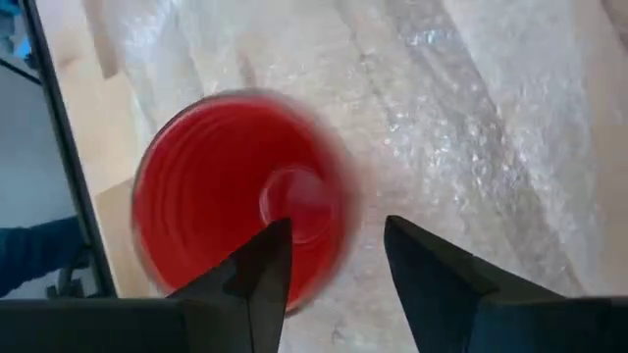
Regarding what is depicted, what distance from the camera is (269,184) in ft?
0.693

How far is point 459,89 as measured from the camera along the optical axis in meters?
0.193

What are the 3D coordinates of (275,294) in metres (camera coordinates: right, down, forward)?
(-0.009, 0.028, 0.076)

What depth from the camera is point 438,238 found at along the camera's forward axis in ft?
0.284

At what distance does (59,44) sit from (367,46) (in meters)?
0.286

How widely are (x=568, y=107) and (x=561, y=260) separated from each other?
85mm

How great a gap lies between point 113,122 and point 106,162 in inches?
1.37

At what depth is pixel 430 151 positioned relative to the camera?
19.6 cm

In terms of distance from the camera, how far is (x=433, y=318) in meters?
0.075

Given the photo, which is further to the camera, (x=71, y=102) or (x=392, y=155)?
(x=71, y=102)

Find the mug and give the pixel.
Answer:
(240, 200)

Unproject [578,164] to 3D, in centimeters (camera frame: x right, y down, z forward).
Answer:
(14.6, -0.8, 17.4)

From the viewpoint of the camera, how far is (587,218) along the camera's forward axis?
0.172 m

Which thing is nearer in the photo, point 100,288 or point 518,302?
point 518,302

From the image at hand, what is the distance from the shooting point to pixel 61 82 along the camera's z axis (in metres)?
0.291

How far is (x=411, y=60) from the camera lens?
201 mm

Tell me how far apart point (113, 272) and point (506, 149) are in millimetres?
306

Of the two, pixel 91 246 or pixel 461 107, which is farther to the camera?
pixel 91 246
